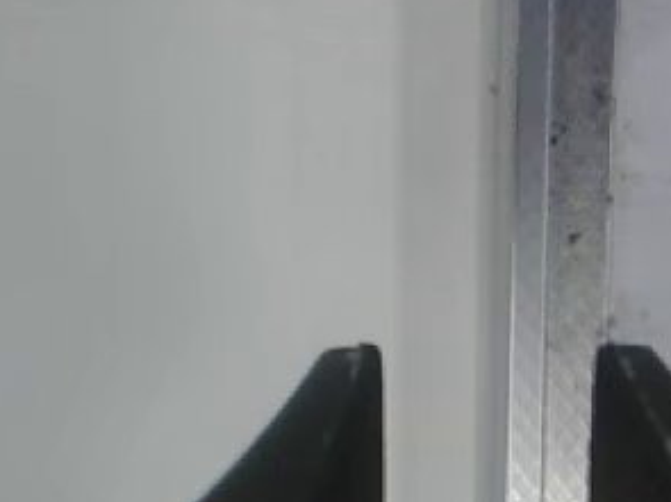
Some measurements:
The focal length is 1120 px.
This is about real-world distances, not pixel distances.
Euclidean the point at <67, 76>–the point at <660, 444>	11.5 cm
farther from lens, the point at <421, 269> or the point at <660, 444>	the point at <421, 269>
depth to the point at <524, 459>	19.6 cm
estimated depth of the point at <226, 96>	17.7 cm
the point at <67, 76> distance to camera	17.5 cm
